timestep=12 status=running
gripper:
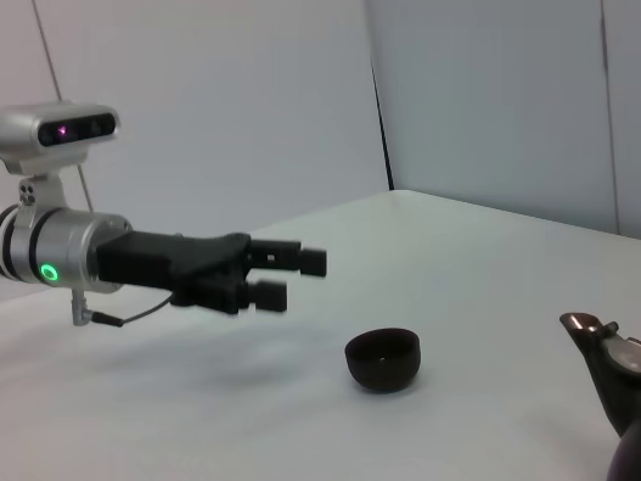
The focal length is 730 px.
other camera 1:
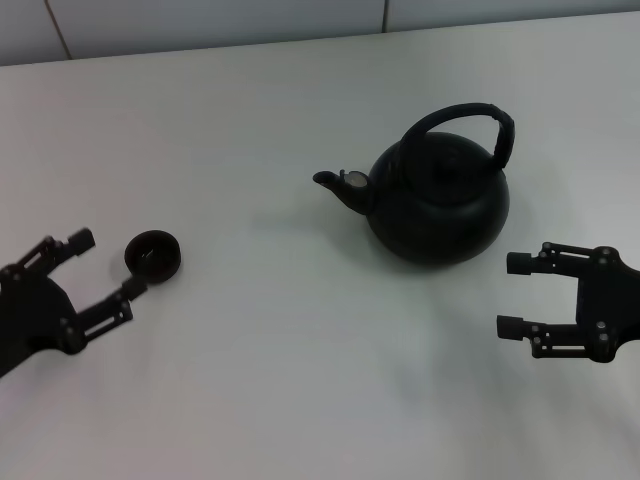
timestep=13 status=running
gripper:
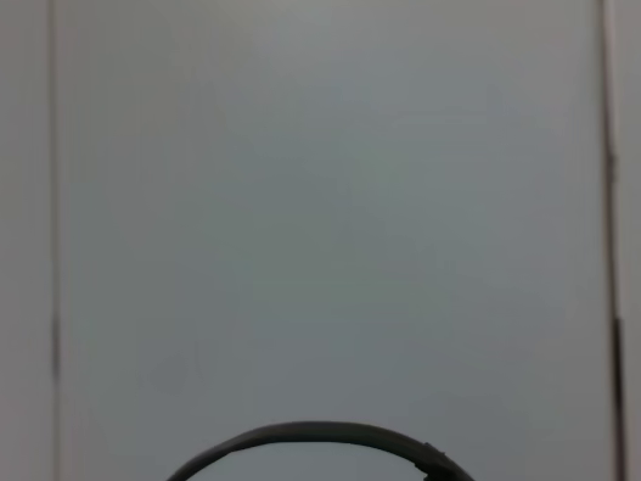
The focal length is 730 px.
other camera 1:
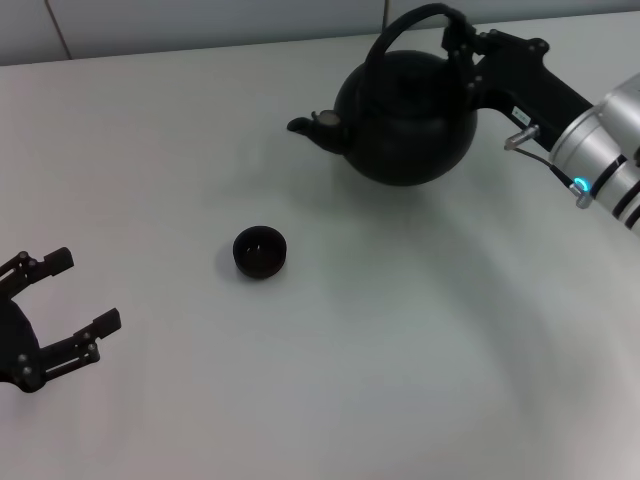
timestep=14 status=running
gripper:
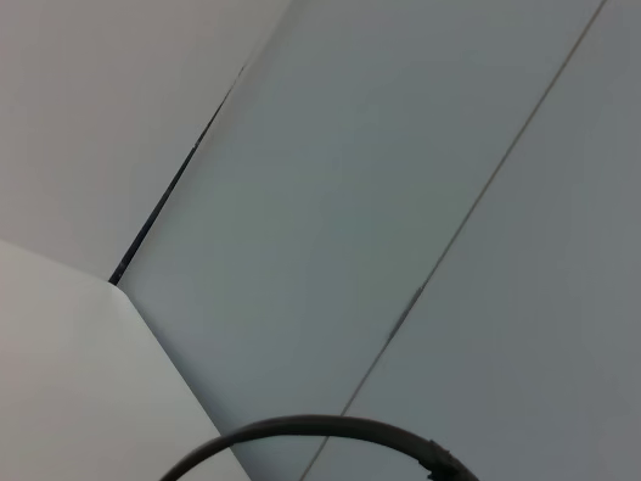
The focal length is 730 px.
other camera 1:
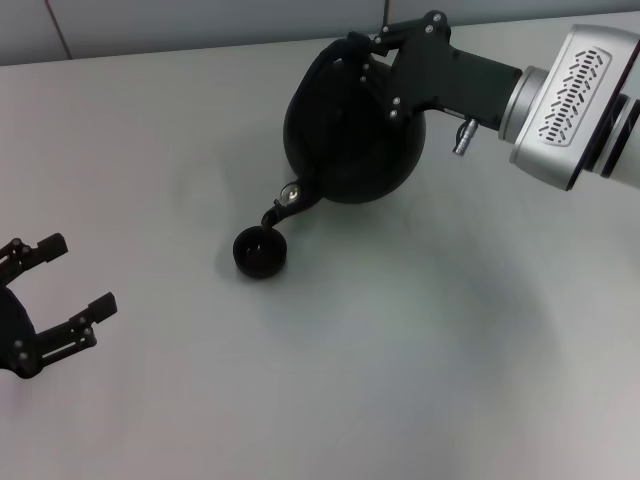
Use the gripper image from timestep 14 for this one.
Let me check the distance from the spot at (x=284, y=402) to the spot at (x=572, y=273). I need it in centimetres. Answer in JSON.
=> {"value_cm": 26.5}
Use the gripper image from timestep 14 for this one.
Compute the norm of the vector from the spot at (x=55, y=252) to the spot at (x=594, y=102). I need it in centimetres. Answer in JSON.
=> {"value_cm": 57.5}
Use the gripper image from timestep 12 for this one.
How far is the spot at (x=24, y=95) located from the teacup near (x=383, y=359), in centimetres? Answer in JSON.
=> {"value_cm": 55.0}
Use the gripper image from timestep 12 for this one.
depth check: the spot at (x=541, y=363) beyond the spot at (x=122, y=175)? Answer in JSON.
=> {"value": false}
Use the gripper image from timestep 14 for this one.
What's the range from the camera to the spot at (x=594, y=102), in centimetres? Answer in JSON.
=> {"value_cm": 50.2}
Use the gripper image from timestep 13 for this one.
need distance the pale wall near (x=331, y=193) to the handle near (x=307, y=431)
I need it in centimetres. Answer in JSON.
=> {"value_cm": 14.6}
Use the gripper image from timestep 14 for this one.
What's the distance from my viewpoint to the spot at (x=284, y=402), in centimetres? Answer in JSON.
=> {"value_cm": 61.2}
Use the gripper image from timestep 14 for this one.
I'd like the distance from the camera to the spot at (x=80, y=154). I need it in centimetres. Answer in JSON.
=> {"value_cm": 78.0}
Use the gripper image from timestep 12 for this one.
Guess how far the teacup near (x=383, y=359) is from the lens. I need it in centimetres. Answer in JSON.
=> {"value_cm": 48.0}
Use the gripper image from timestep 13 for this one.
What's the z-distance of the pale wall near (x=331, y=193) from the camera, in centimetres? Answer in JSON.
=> {"value_cm": 44.3}
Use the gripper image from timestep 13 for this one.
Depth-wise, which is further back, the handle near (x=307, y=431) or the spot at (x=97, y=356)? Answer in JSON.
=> {"value": "spot at (x=97, y=356)"}
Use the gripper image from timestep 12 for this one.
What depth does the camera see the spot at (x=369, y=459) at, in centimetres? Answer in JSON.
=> {"value_cm": 41.7}
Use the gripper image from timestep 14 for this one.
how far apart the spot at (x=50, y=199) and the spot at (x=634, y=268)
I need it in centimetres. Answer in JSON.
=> {"value_cm": 58.6}
